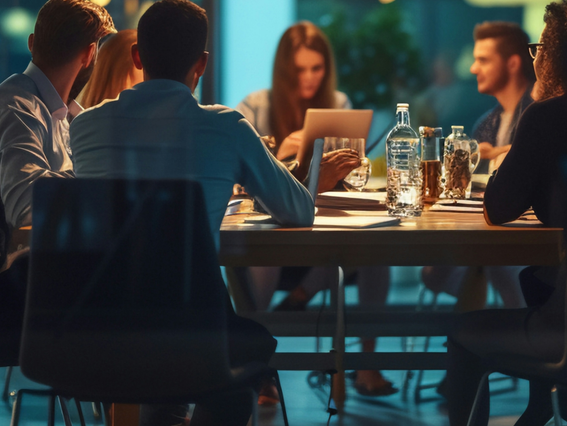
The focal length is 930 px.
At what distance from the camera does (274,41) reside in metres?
5.39

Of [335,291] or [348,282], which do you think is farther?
[348,282]

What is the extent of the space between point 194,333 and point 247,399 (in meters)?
0.36

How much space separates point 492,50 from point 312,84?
769mm

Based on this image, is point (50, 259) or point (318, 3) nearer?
point (50, 259)

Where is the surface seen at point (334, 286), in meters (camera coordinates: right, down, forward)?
(0.18, 0.27, 3.34)

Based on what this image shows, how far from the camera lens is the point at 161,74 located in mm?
1952

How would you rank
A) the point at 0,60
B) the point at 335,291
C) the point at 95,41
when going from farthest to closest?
the point at 335,291 > the point at 95,41 > the point at 0,60

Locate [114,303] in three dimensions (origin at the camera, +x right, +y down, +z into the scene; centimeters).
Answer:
(-32, 17, 176)

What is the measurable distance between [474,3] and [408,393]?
2.88 metres

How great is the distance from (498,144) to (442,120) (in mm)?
1869

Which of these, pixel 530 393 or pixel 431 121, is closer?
pixel 530 393

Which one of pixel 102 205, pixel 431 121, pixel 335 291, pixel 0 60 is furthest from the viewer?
pixel 431 121

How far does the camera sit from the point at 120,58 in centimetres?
276

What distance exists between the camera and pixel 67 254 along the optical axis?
1.76 metres

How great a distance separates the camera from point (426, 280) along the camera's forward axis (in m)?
3.71

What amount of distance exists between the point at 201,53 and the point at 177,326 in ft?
2.00

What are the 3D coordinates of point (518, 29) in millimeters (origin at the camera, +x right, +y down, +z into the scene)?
(942, -734, 3653)

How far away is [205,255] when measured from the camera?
1.73 meters

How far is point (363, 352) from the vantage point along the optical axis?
2665mm

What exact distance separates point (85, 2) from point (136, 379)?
1.12 metres

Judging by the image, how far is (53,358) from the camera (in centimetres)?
181

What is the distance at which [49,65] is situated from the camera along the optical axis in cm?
235
